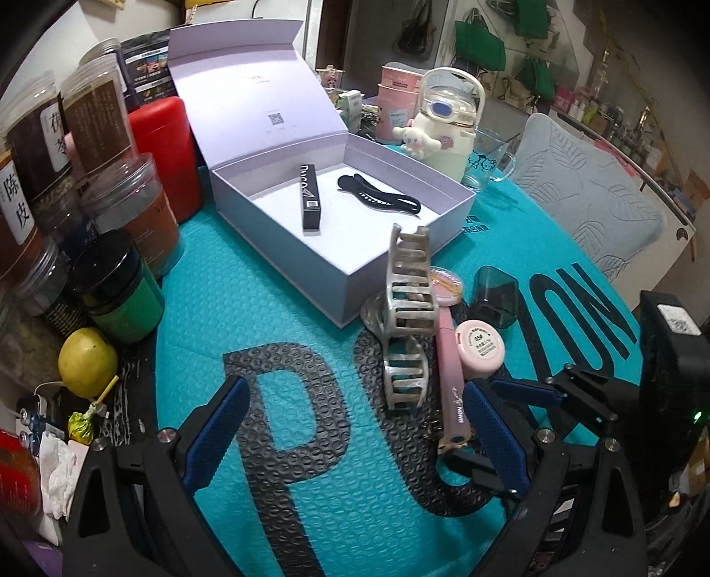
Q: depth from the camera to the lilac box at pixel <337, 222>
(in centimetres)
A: 29.7 centimetres
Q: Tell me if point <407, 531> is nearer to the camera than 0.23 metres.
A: yes
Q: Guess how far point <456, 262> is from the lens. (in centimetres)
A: 28.6 centimetres
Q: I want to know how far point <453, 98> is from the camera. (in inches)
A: 11.0 inches
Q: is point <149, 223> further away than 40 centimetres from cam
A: no
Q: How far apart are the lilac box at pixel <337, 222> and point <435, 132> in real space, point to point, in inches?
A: 7.4 inches
